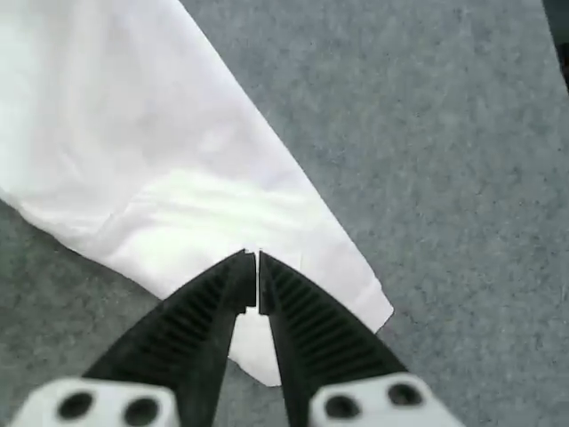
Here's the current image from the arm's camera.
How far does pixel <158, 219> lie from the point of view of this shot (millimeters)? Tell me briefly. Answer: Roughly 243 mm from the viewpoint.
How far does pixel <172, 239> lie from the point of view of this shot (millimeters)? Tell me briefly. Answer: Roughly 246 mm from the viewpoint.
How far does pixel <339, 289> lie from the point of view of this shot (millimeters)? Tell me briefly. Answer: Roughly 273 mm from the viewpoint.
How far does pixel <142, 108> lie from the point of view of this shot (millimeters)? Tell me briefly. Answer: Roughly 239 mm from the viewpoint.
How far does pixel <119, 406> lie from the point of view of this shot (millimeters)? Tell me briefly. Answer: Roughly 72 mm from the viewpoint.
